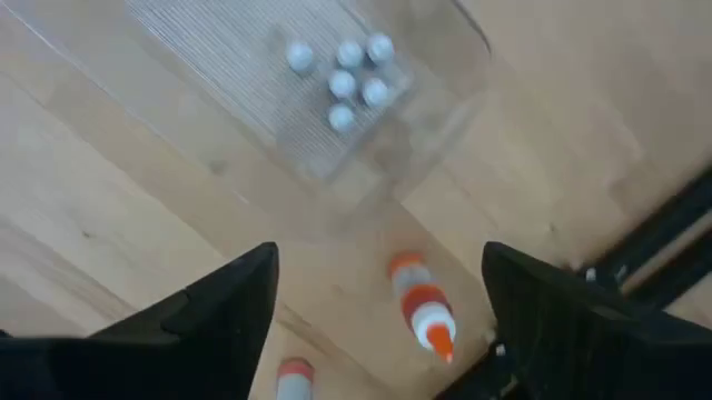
**Quick one: depth of the point at (330, 376)? Answer in a sentence.**
The range from the camera to the point at (330, 376) is 35.0cm.

**What depth does the camera see the point at (67, 170) at? Answer in a sentence.**
Seen from the camera, the point at (67, 170) lies at a depth of 28.3cm.

**How far away does the point at (35, 81) sit from the point where this was shot? Answer in a sentence.**
The point at (35, 81) is at a depth of 26.6cm.

**the depth at the point at (626, 219)? Answer in a sentence.**
Looking through the camera, the point at (626, 219) is about 33.0cm away.

**For this image, determine the depth of the point at (432, 93). Answer in a sentence.**
Measured from the camera, the point at (432, 93) is 29.1cm away.

